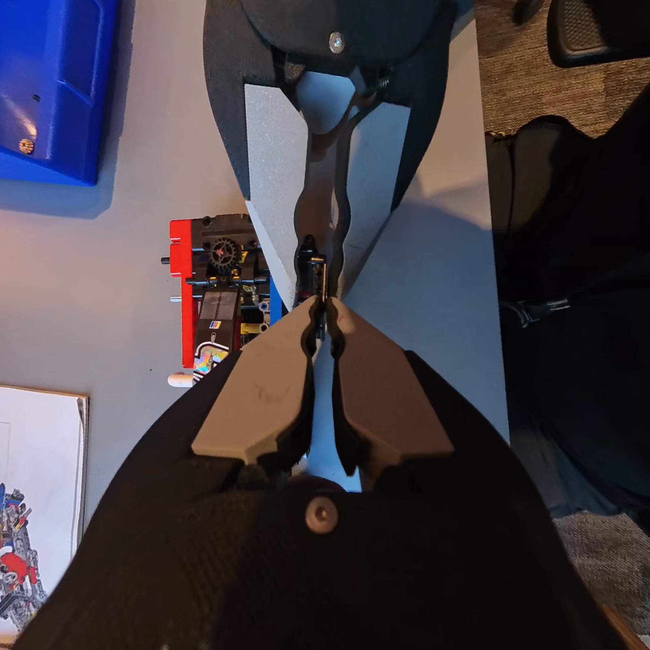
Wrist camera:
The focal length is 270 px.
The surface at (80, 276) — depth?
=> It's about 255 millimetres away.
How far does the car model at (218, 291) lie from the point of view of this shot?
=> About 170 millimetres from the camera.
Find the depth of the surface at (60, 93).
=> The surface at (60, 93) sits about 198 millimetres away.
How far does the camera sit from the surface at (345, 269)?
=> It's 140 millimetres away.
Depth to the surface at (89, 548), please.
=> Close to 49 millimetres.
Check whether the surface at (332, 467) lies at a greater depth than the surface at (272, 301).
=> yep
